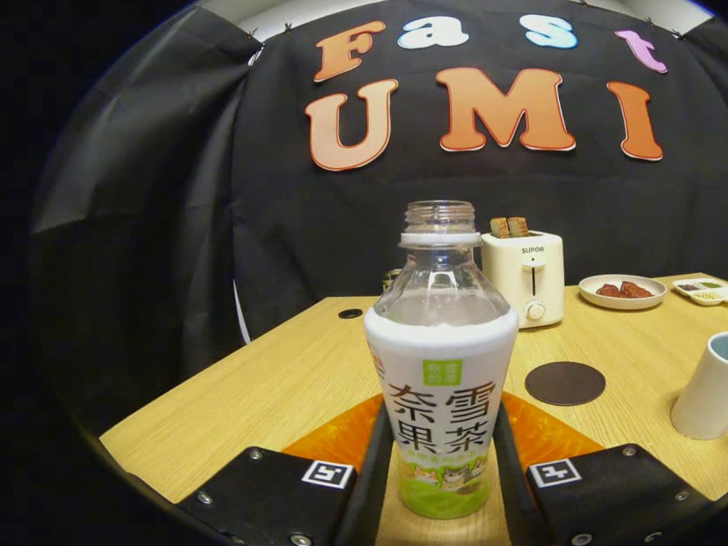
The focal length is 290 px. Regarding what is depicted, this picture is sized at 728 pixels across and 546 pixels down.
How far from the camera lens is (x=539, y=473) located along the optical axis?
0.05 metres

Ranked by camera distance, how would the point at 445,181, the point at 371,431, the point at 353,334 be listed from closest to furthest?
the point at 371,431 → the point at 353,334 → the point at 445,181

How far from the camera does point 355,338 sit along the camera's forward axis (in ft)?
1.47

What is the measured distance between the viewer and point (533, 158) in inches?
21.48

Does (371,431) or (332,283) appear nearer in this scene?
(371,431)

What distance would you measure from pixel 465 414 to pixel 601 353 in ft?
0.93

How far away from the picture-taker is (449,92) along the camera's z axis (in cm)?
58.3

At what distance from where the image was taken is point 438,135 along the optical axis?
61.8cm

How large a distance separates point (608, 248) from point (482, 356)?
72.0 cm

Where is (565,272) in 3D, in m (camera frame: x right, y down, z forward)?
(0.483, -0.002, 0.576)

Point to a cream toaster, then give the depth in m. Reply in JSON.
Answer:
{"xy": [525, 276], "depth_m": 0.367}

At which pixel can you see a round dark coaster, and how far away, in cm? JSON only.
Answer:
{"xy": [564, 383], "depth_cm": 21.4}

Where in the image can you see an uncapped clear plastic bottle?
(440, 361)

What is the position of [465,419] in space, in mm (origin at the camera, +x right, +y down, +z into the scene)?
(35, 65, 92)

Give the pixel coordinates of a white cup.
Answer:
[722,385]

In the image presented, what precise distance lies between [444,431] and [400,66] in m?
0.92

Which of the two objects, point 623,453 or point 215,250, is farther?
point 215,250

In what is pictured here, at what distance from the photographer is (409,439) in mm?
105

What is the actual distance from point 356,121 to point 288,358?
2.242 feet

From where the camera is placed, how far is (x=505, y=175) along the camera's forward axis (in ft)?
1.90

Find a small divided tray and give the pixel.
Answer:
(707, 291)

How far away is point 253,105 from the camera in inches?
32.52

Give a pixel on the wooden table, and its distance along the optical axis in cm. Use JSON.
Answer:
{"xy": [287, 379], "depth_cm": 34.0}
